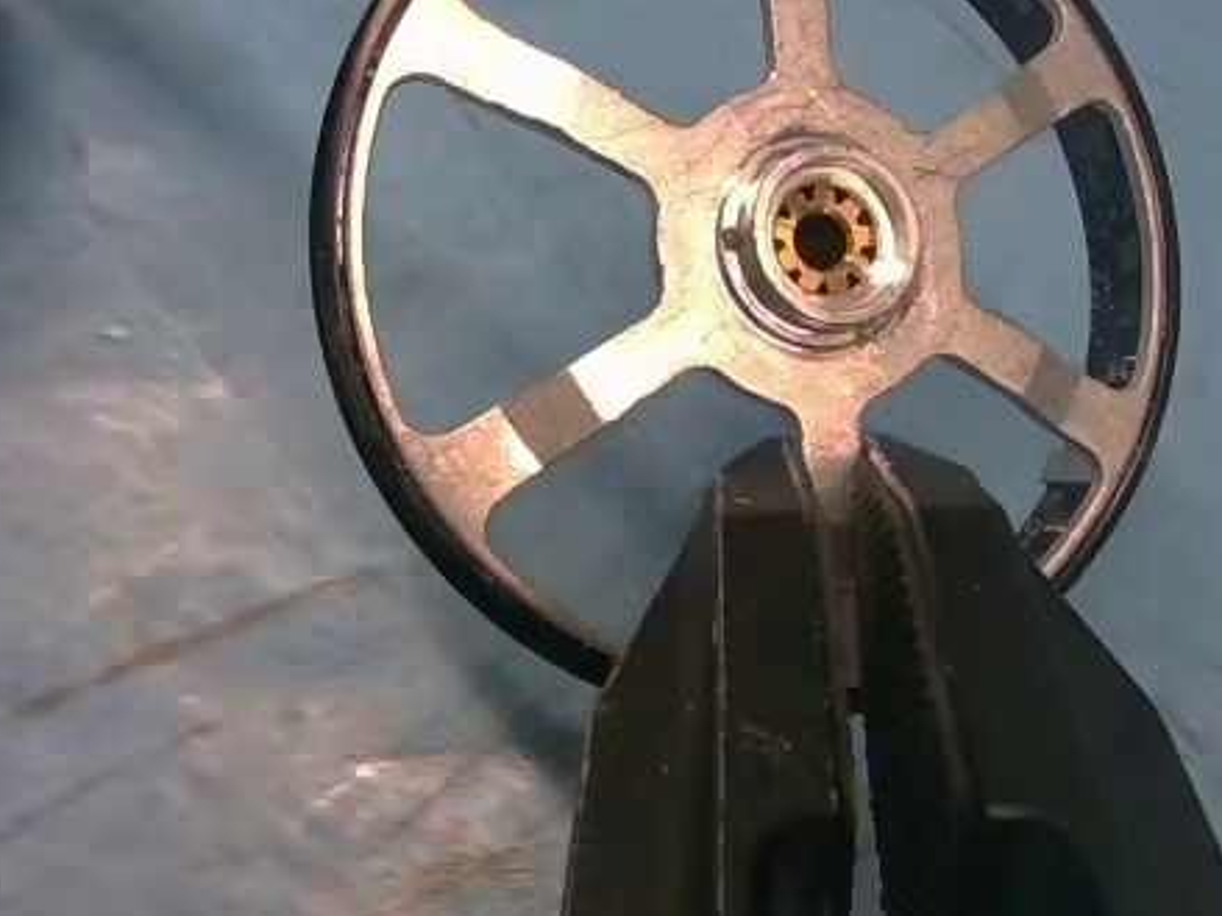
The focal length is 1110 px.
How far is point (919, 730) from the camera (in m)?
0.07
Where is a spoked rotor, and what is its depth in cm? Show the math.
Pixel: (808, 212)
Edges: (318, 307), (1153, 136)
Span in the image = sqrt((1153 - 318)^2 + (307 - 136)^2) = 852 px
Real span: about 8.1 cm
Depth = focal length * real span / span in the image = 1110 * 8.1 / 852 = 10.6 cm
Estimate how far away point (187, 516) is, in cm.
13.6
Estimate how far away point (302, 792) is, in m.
0.12
